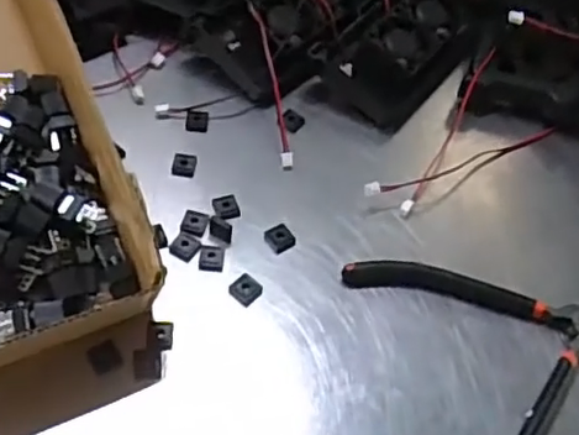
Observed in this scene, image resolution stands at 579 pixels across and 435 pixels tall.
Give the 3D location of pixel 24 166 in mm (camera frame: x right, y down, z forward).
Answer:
(-135, -26, 371)

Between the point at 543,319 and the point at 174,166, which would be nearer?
the point at 543,319

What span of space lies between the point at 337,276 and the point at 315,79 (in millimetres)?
143

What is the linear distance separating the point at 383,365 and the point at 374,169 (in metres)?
0.13

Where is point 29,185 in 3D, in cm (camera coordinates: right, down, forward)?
(-13.1, -1.6, 36.7)

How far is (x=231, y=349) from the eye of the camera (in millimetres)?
370

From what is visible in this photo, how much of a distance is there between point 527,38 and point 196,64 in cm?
21.9

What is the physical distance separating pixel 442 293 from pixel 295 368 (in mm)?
91

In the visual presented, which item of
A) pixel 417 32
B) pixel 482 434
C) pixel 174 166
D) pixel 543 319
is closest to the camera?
pixel 482 434

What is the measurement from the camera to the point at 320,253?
404 mm

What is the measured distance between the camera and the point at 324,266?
39.9 cm

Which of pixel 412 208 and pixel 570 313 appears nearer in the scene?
pixel 570 313

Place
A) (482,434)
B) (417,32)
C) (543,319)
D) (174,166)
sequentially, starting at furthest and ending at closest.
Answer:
(417,32) → (174,166) → (543,319) → (482,434)

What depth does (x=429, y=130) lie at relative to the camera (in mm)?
482

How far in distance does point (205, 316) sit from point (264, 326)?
0.03 meters

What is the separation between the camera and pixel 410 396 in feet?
1.18

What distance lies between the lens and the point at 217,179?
42.3 cm

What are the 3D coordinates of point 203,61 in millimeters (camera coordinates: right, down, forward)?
(-56, -102, 479)

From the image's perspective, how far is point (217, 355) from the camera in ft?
1.21

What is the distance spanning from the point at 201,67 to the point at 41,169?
0.475 ft

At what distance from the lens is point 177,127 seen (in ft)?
1.46

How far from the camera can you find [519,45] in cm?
49.8

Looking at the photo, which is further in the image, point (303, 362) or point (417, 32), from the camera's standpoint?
point (417, 32)
